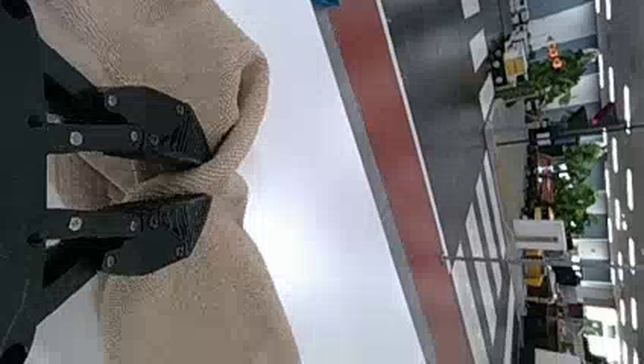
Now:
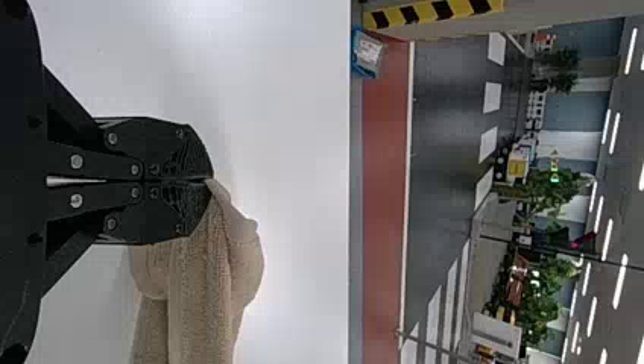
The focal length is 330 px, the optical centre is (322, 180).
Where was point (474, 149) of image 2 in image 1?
[466, 59]
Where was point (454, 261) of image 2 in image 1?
[478, 177]
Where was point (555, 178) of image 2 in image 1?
[557, 63]
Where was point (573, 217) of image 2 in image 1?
[586, 98]
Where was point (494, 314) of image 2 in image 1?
[532, 216]
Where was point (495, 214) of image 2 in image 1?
[506, 119]
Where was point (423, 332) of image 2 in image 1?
[467, 250]
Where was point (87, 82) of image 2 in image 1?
out of view
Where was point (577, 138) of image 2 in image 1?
[570, 16]
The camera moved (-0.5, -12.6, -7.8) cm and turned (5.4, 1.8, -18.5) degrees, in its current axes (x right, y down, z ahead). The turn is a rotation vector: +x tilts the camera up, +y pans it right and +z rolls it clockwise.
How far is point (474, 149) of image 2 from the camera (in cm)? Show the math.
Same point in image 1: (466, 59)
Lens distortion: small
Without the rotation = (466, 59) rotated by (-5.4, -1.8, 18.5) degrees = (476, 142)
Parallax in y = 142 - 149 = -7 px, too small to triangulate
Estimated depth: about 583.3 cm
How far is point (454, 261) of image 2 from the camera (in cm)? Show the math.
Same point in image 1: (478, 177)
Lens distortion: small
Without the rotation = (478, 177) rotated by (-5.4, -1.8, 18.5) degrees = (455, 255)
Parallax in y = 255 - 261 = -6 px, too small to triangulate
Estimated depth: about 550.4 cm
